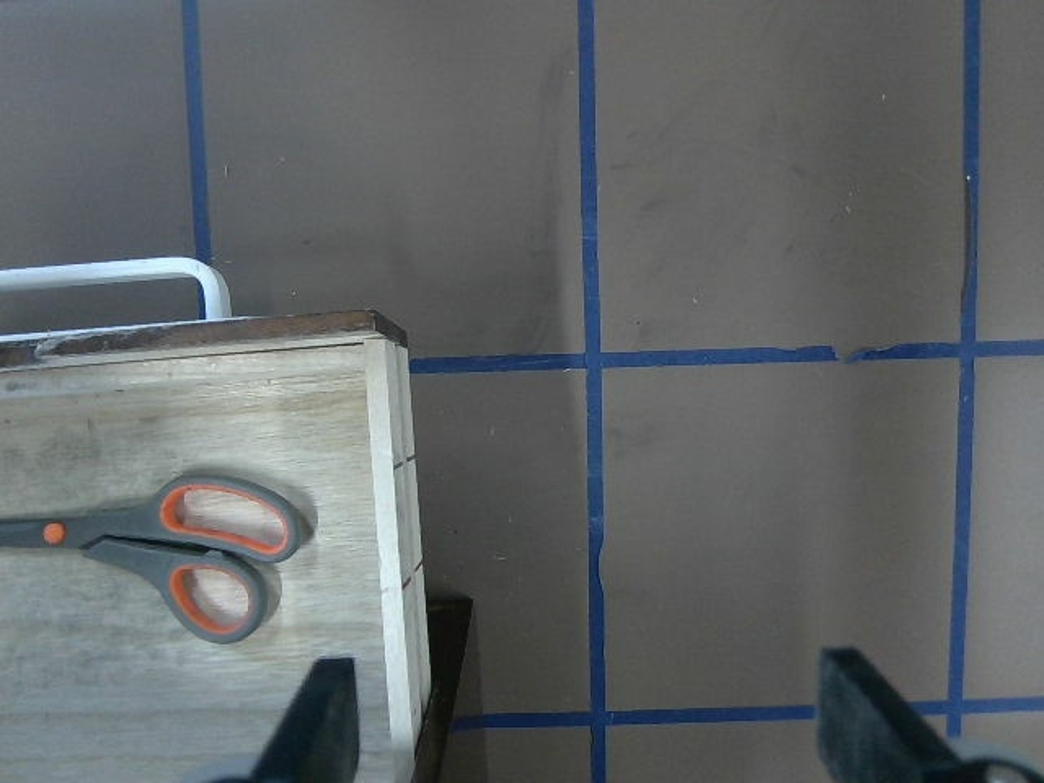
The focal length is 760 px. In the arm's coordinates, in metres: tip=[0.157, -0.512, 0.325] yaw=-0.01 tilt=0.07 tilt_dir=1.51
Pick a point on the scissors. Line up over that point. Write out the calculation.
Scissors: pixel (193, 537)
Going straight down, the gripper lands at: (547, 466)
Error right in the picture ≈ -0.174 m
Error up in the picture ≈ -0.014 m
Picture right, in the arm's axes = (cos(yaw), sin(yaw)) = (cos(-0.01), sin(-0.01)) = (1.000, -0.010)
Picture up, in the arm's axes = (-sin(yaw), cos(yaw)) = (0.010, 1.000)
Move = error right · picture right + error up · picture up = -0.174 · (1.000, -0.010) + (-0.014) · (0.010, 1.000) = (-0.174, -0.012) m
New position = tip + move = (0.157, -0.512) + (-0.174, -0.012) = (-0.017, -0.524) m
Distance to move = √((-0.174)² + (-0.012)²) = 0.174 m
Lined up before the move (within 0.02 m)? 0.174 ≥ 0.02, so no
